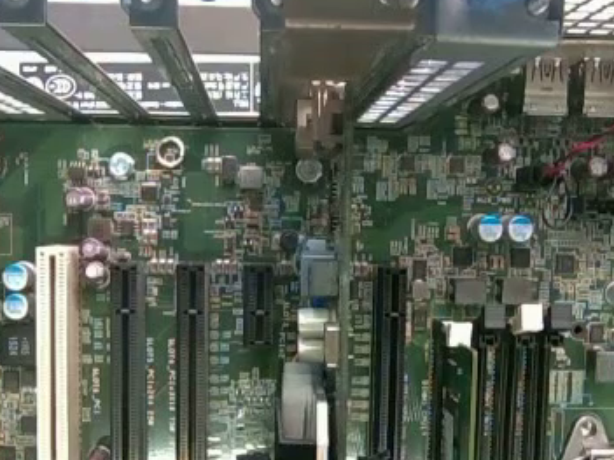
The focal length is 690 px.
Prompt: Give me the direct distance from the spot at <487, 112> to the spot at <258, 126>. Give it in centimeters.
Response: 7.1

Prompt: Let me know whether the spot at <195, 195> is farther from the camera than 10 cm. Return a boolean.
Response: true

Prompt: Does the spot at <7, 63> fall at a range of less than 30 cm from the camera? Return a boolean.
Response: true

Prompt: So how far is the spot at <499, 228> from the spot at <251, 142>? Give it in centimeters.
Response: 8.1

